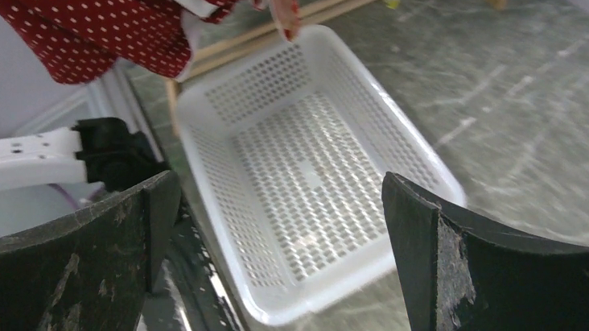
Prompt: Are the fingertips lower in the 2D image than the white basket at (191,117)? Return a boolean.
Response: True.

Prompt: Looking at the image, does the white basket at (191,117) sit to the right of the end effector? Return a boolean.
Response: False

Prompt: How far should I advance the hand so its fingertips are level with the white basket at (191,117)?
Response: 27.4 cm more.

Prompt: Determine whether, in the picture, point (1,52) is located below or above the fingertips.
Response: In the picture, point (1,52) is above the fingertips.

